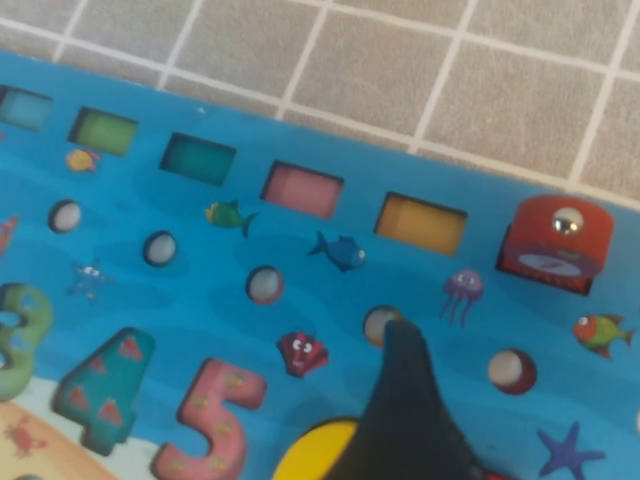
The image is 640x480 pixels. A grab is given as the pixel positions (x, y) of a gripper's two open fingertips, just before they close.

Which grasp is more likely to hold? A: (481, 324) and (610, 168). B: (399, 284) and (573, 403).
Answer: A

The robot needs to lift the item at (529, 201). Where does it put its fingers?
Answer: [[531, 313], [565, 184]]

